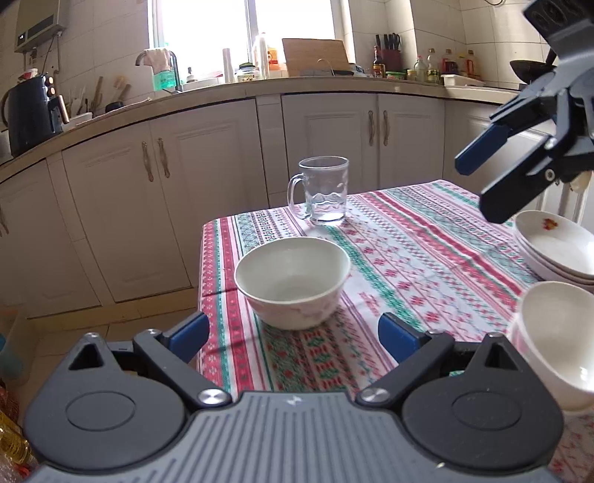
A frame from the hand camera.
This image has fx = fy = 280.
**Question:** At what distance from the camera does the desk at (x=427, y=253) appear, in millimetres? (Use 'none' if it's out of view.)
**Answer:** Approx. 339 millimetres.

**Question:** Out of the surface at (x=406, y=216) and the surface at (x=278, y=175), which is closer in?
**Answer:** The surface at (x=406, y=216).

